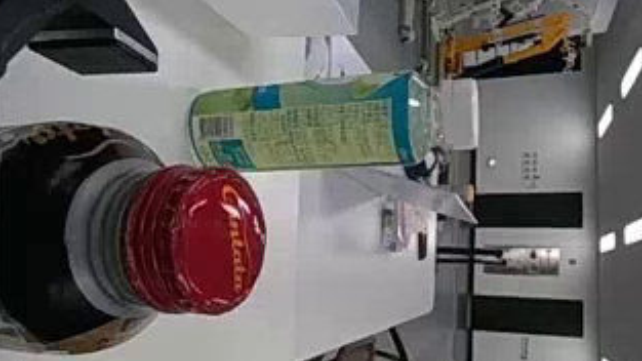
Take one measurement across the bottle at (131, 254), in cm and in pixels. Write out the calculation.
True span: about 5.6 cm
Edge pixels: (130, 337), (134, 140)
Span in pixels = sqrt((134 - 130)^2 + (337 - 140)^2) = 197 px
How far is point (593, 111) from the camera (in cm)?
799.0
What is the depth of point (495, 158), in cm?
847.2
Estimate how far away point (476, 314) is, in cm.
829.6
